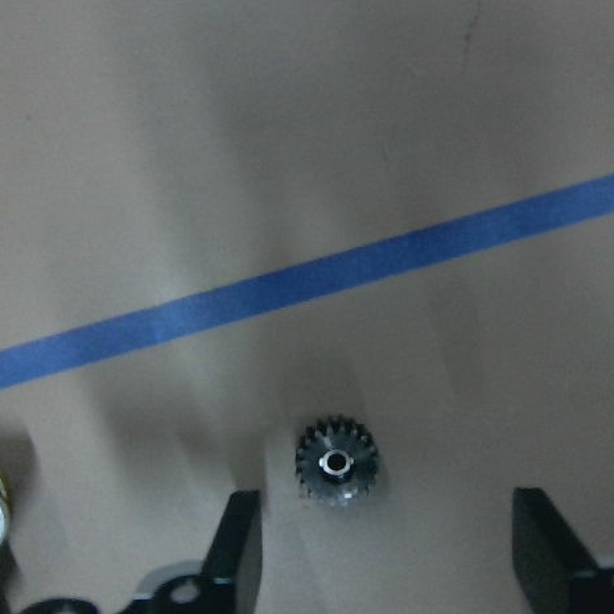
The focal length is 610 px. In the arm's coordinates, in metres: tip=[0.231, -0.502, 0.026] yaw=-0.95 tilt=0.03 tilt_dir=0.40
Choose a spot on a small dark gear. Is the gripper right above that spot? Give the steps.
Small dark gear: at (336, 454)
Spot straight below the gripper: (379, 488)
Error right in the image ≈ -0.013 m
Error up in the image ≈ 0.012 m
Image right, in the arm's axes = (cos(yaw), sin(yaw)) = (cos(-0.95), sin(-0.95)) = (0.582, -0.813)
Image up, in the arm's axes = (-sin(yaw), cos(yaw)) = (0.813, 0.582)
Move = error right × image right + error up × image up = -0.013 × (0.582, -0.813) + 0.012 × (0.813, 0.582) = (0.002, 0.018) m
New position = tip + move = (0.231, -0.502) + (0.002, 0.018) = (0.233, -0.484) m
Distance to move = √(0.002² + 0.018²) = 0.018 m
Lined up (within 0.02 m)? 0.018 < 0.02, so yes
